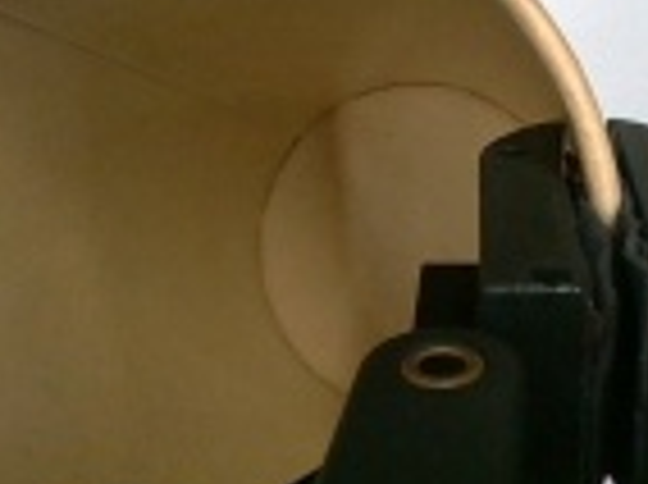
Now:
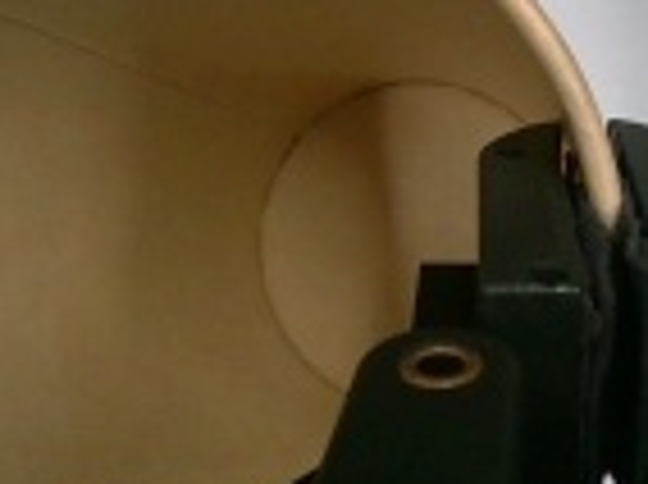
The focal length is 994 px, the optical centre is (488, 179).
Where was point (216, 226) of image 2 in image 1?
moved
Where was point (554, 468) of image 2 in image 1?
on the gripper
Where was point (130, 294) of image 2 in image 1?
moved
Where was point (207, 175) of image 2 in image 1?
moved
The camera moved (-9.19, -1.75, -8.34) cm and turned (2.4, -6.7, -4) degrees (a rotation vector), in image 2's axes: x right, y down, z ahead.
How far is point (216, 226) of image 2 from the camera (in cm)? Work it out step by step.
In image 1: it moved, so can't triangulate
Depth ≈ 18.3 cm
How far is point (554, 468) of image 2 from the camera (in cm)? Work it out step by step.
In image 1: it moves with the camera, so can't triangulate
Depth ≈ 8.1 cm
